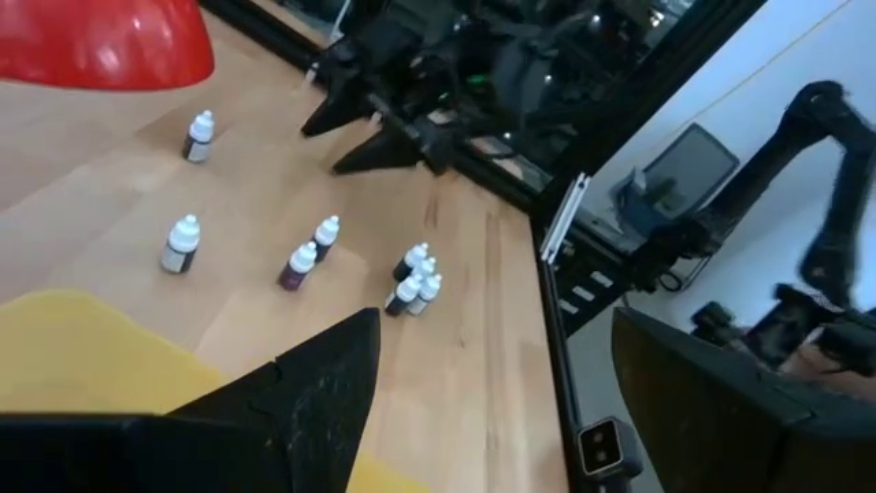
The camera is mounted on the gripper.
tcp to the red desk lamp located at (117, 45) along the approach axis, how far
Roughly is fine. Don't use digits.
four inches
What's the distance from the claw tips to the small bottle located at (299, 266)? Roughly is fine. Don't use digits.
ten inches
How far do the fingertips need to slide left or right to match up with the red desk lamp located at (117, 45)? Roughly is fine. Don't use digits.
left: five inches
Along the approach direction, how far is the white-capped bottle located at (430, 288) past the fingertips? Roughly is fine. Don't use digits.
eleven inches
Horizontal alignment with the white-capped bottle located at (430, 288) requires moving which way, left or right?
left
